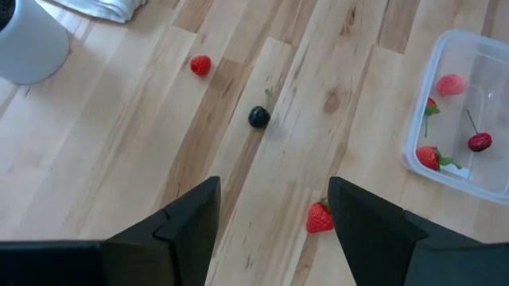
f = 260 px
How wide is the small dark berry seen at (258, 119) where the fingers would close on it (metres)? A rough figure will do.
0.02 m
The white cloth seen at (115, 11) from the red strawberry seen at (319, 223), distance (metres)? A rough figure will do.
0.36 m
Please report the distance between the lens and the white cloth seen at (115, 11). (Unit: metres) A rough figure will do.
0.33 m
